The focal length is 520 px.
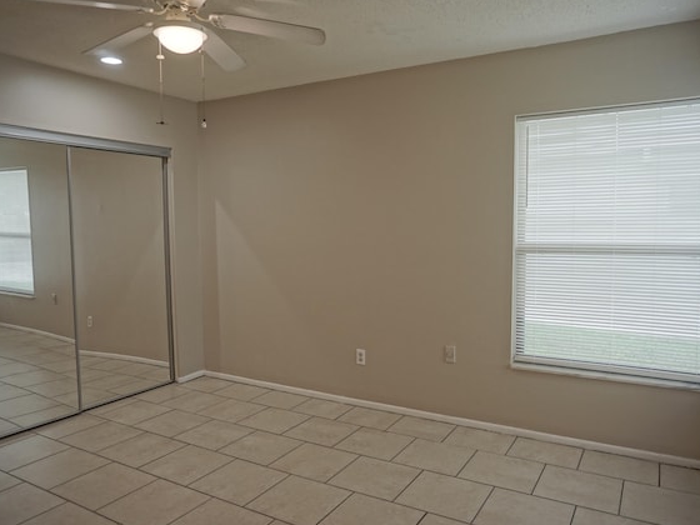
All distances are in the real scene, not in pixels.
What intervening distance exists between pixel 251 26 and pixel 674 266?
8.59 feet

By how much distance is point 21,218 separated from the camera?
3.65 metres

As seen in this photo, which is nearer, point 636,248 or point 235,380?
point 636,248

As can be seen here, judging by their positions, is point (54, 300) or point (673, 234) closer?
point (673, 234)

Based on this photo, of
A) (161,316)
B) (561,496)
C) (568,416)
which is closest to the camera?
(561,496)

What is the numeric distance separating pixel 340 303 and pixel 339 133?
52.0 inches

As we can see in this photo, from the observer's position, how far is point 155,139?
4410 mm

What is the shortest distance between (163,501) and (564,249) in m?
2.75

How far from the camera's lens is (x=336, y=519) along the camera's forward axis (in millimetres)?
2547

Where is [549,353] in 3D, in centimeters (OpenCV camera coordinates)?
(130, 59, 339)

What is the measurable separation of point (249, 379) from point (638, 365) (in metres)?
3.08

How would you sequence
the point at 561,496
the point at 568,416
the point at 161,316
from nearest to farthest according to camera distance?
the point at 561,496
the point at 568,416
the point at 161,316

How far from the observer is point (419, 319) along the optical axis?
12.4ft

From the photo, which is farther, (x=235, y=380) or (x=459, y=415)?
(x=235, y=380)

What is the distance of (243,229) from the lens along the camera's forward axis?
4.58 meters

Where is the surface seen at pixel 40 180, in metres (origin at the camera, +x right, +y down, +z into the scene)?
(-2.19, -0.58, 3.72)

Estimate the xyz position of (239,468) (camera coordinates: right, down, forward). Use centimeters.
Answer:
(-65, 122, 309)

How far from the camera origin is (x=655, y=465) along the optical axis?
300cm

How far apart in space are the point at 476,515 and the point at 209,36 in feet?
8.41

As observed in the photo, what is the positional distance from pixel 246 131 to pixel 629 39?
9.58 feet

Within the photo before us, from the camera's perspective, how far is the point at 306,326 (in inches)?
170

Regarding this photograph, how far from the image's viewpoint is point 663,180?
2.98m

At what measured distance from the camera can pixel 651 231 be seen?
303cm
